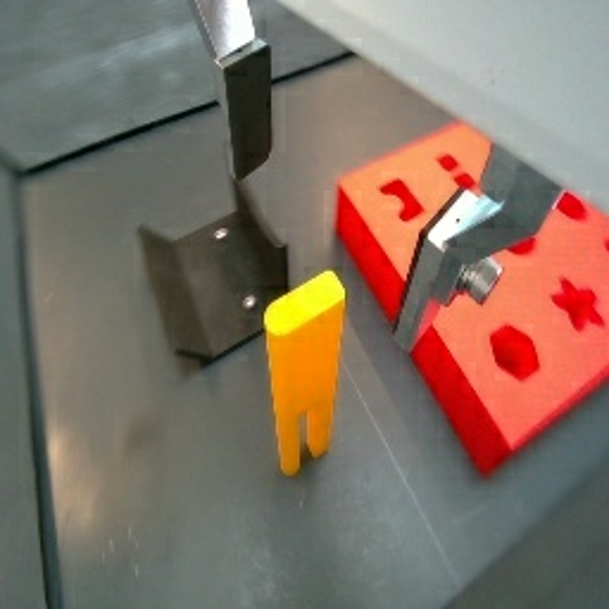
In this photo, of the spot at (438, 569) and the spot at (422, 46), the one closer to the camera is the spot at (422, 46).
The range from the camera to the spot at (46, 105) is 44.7 cm.
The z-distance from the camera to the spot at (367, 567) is 26.0 cm.
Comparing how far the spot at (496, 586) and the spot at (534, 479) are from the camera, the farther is the spot at (534, 479).
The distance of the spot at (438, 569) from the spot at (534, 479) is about 9.6 cm.
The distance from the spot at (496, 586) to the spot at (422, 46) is 26.4 cm.
